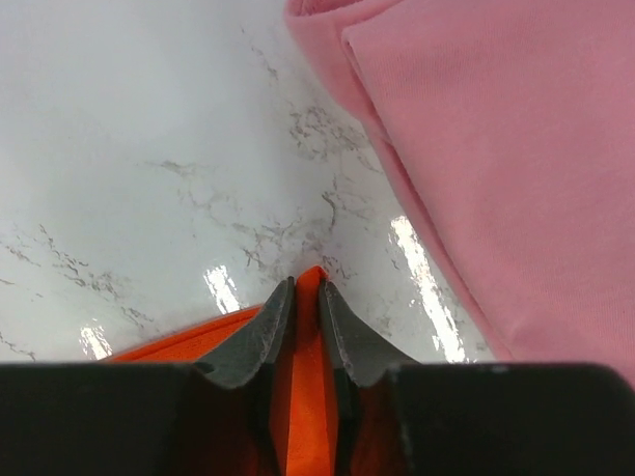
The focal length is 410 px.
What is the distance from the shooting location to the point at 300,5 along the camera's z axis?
0.399 ft

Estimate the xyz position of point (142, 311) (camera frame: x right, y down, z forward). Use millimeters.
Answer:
(-69, 29, 159)

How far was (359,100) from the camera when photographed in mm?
122

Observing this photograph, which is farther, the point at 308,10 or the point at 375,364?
the point at 308,10

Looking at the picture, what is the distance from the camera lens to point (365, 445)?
54mm

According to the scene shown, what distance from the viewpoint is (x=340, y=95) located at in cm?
12.7

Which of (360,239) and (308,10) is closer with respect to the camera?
(308,10)

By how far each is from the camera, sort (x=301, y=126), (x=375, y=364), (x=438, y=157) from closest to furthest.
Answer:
(x=375, y=364) < (x=438, y=157) < (x=301, y=126)

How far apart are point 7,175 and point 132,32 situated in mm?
73

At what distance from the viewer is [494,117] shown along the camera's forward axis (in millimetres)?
113

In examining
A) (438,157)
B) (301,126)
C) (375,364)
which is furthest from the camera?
(301,126)

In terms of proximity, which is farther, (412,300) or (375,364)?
(412,300)

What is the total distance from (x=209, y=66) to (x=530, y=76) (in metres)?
0.102

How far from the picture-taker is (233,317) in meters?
0.157

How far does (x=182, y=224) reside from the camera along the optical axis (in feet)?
0.497

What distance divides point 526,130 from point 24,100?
17.1 centimetres

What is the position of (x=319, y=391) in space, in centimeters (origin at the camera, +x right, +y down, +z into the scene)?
(0.1, 5.8, 15.4)

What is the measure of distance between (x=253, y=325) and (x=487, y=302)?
7.8cm

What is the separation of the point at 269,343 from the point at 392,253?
0.073 metres

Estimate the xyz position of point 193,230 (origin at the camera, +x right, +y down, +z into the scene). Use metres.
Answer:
(-0.047, -0.003, 0.152)

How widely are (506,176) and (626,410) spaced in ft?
0.319

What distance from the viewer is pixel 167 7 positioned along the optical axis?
0.449ft

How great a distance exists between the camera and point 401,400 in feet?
0.110
